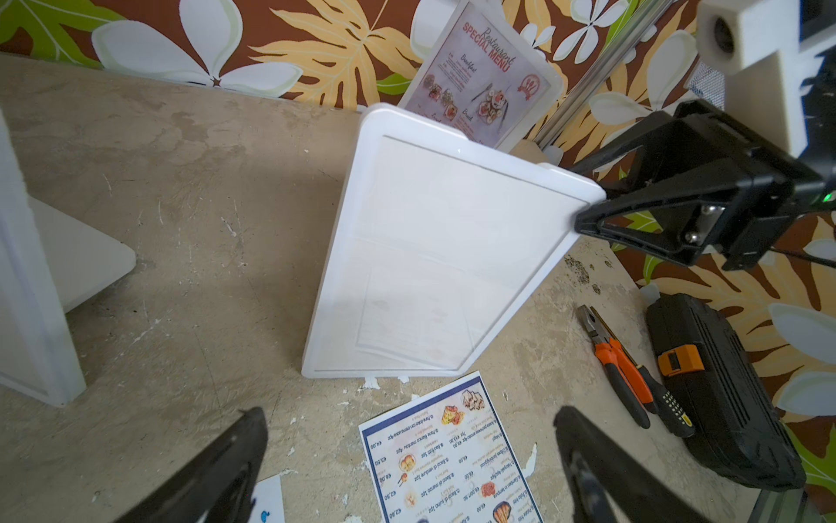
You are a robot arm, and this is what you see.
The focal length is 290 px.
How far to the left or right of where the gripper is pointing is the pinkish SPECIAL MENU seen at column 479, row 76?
0.075 m to the right.
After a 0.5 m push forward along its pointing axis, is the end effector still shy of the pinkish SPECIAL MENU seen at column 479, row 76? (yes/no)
No.
